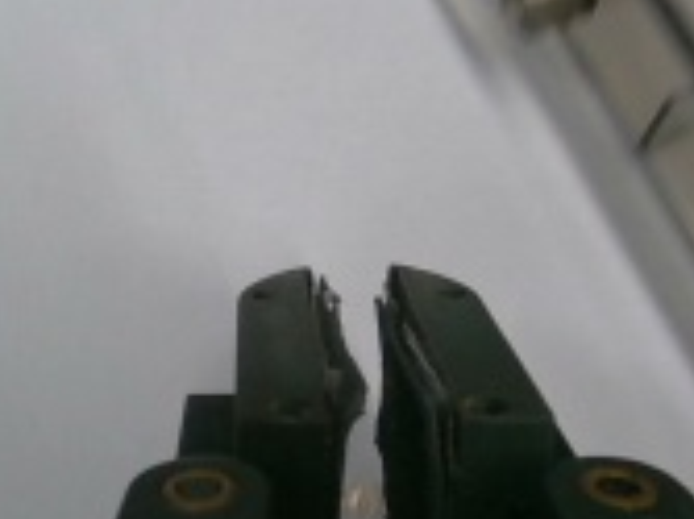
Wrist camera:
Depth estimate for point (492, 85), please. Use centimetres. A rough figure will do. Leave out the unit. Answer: 15
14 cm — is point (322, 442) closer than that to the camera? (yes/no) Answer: yes
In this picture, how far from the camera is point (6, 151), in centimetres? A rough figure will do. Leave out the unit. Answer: 15
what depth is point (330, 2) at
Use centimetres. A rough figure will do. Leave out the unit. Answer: 15
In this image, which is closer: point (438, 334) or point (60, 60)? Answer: point (438, 334)
